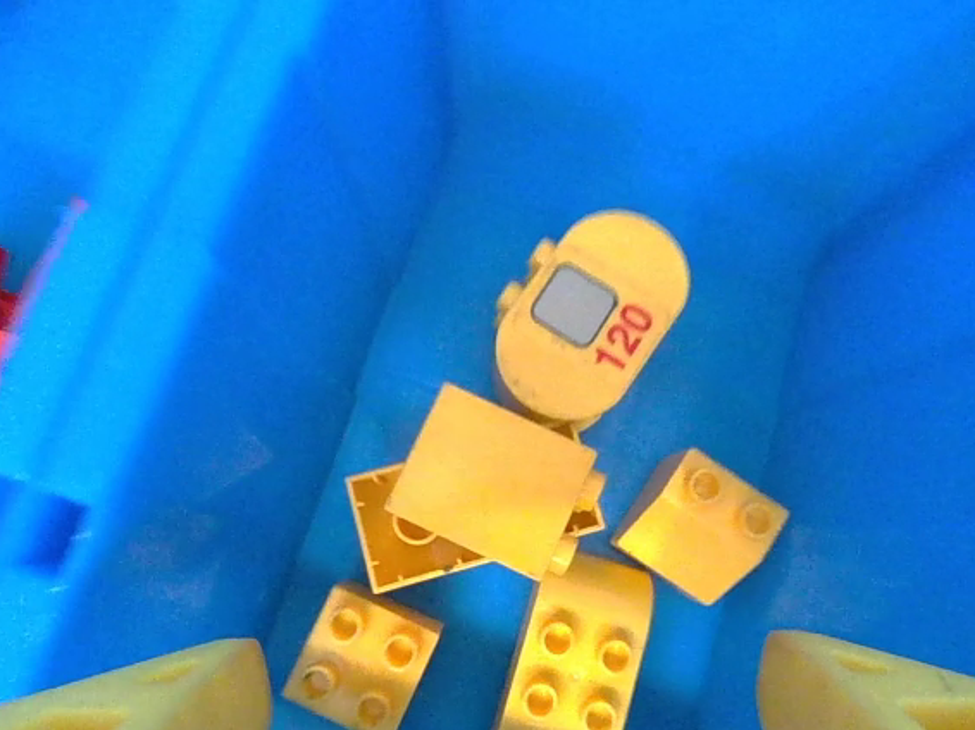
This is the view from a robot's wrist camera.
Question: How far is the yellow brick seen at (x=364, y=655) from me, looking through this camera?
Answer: 6.9 in

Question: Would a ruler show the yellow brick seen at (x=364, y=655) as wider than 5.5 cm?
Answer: nope

